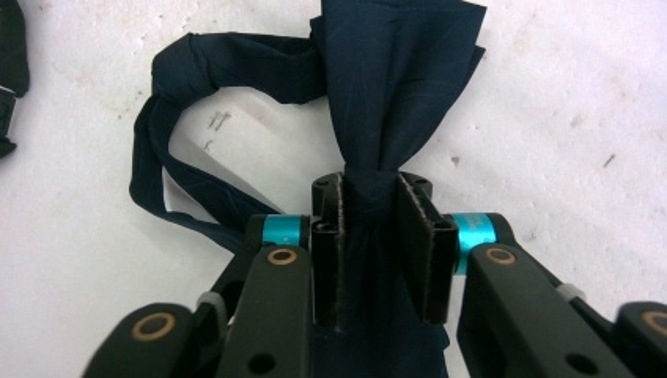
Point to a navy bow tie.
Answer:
[394,71]

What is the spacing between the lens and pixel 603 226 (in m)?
0.102

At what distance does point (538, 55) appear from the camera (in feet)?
0.359

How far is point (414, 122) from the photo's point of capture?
0.091 metres

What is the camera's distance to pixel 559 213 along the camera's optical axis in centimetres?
10.5

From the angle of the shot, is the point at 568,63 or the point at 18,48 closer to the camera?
the point at 568,63

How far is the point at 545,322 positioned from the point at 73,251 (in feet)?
0.507

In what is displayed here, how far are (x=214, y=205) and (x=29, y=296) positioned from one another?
0.097 meters

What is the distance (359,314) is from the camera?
3.73 inches

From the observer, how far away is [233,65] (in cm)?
10.0

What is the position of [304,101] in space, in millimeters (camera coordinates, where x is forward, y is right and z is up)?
(119, -10, 30)

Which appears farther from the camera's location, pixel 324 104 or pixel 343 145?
pixel 324 104

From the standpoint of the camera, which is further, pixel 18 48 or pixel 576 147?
pixel 18 48

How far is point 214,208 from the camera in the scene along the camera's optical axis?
10.1 cm

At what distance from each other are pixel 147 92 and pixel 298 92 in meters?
0.066

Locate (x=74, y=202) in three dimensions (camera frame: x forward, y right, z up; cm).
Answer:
(13.2, -10.1, -0.6)

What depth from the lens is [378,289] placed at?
0.303 ft

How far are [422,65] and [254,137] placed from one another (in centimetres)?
6.3
